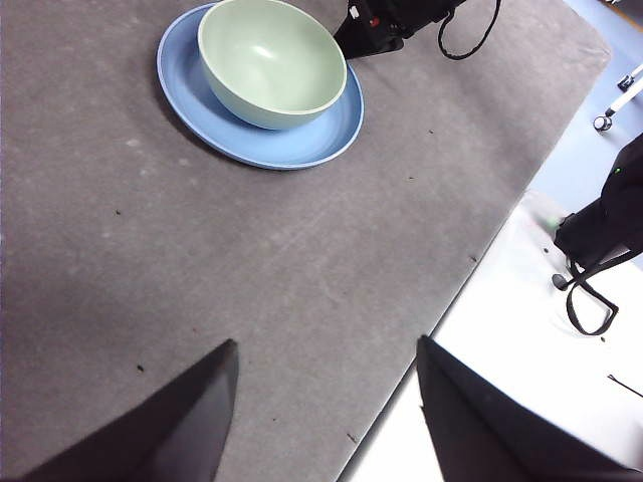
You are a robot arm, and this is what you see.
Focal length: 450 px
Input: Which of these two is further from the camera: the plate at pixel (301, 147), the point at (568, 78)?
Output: the point at (568, 78)
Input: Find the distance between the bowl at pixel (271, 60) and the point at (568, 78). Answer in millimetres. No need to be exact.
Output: 481 millimeters
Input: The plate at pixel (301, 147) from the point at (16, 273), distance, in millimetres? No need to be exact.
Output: 257 millimeters
